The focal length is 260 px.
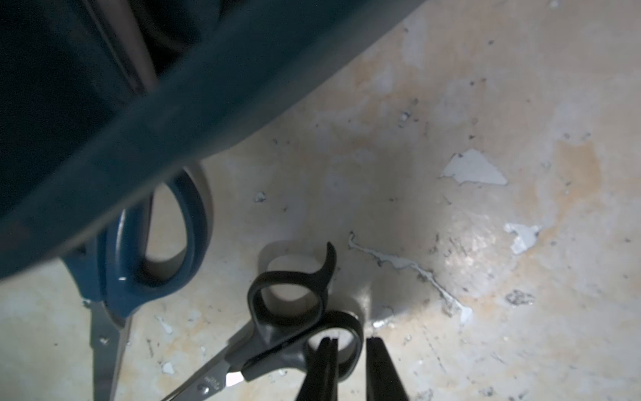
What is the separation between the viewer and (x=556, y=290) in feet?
0.29

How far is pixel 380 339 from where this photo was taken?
8.8 centimetres

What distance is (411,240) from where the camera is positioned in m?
0.09

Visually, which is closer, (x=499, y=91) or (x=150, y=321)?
(x=499, y=91)

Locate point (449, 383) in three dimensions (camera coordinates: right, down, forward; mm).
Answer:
(56, 73, 104)

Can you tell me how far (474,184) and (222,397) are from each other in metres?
0.14

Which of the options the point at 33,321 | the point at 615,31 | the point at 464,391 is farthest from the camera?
the point at 33,321

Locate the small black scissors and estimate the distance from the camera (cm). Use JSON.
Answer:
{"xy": [287, 323], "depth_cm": 10.3}

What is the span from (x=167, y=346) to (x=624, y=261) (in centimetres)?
18.8

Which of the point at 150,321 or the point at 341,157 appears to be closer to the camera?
the point at 341,157

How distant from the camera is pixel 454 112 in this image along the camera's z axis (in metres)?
0.08

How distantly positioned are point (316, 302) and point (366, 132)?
6.4cm

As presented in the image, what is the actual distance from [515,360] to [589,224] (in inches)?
2.25

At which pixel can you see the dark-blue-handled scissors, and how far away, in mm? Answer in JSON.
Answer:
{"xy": [136, 259], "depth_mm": 106}

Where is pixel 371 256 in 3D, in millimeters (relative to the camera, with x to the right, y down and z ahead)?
(20, 20, 96)

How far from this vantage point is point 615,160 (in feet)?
0.24

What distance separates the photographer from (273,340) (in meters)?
0.10

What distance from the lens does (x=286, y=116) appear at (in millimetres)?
89

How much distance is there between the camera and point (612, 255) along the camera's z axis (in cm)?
8.1

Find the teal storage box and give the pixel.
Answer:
(128, 120)
